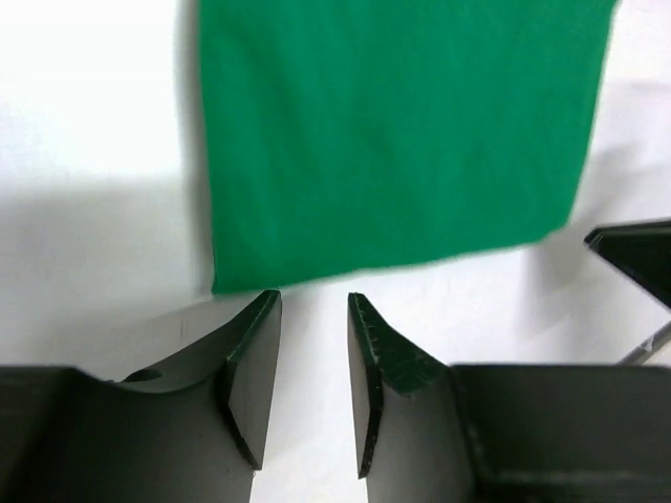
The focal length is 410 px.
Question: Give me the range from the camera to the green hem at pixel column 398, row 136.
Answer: About 7.1 inches.

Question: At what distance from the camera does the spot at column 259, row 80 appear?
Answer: Approximately 5.4 inches.

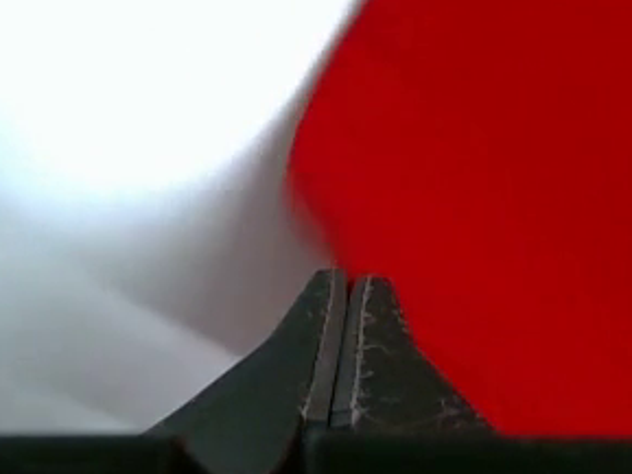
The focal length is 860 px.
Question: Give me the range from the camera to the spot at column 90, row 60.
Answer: About 8.4 inches.

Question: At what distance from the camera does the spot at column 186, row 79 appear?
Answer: Approximately 8.7 inches.

